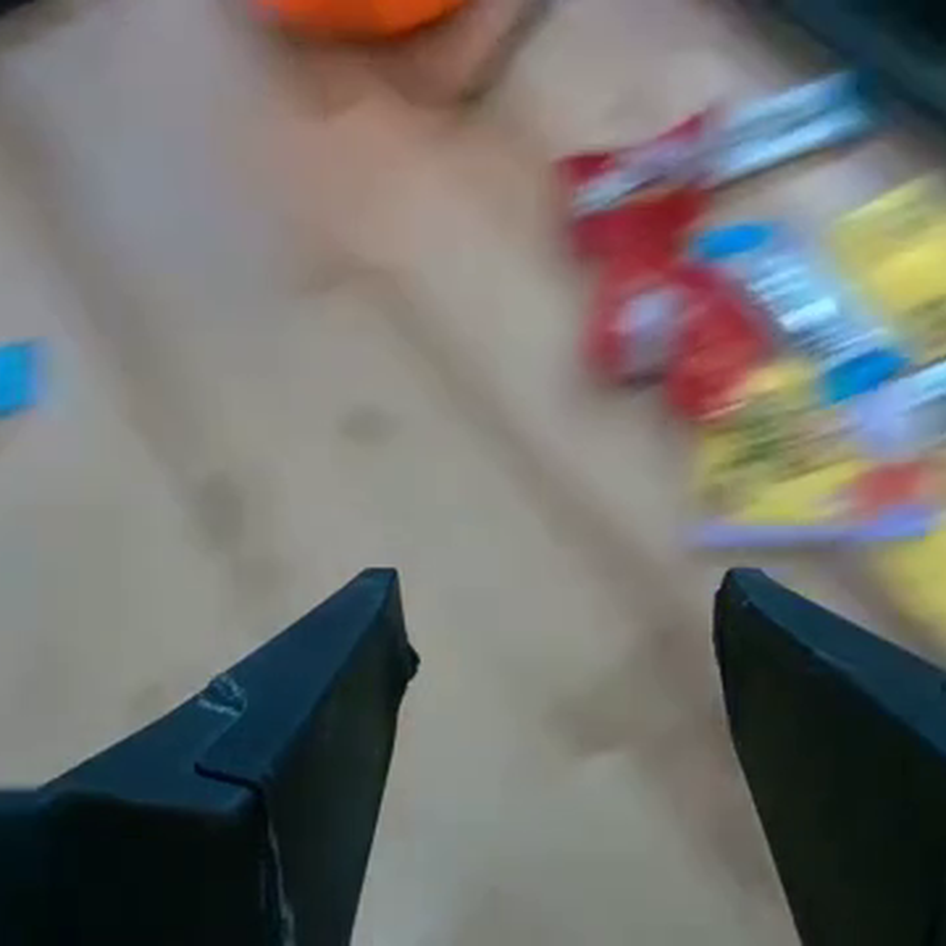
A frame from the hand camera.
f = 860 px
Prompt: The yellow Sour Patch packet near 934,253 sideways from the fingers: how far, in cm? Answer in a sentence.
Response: The left/right displacement of the yellow Sour Patch packet near 934,253 relative to the tool tip is 16.7 centimeters to the right.

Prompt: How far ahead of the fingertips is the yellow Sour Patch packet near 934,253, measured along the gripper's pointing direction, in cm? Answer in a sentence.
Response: Ignoring sideways offset, the yellow Sour Patch packet near 934,253 is ahead of the fingertips along the approach axis by 25.8 centimeters.

